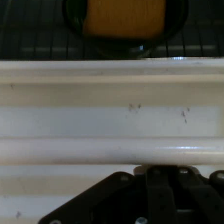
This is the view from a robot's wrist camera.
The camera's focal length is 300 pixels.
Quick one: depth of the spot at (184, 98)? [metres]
0.428 m
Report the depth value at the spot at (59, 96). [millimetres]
435 mm
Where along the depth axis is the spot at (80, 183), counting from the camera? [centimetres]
37.4 cm
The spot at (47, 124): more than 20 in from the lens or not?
Nope
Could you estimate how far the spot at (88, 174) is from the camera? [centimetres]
37.9 cm
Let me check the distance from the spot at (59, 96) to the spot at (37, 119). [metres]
0.048 m
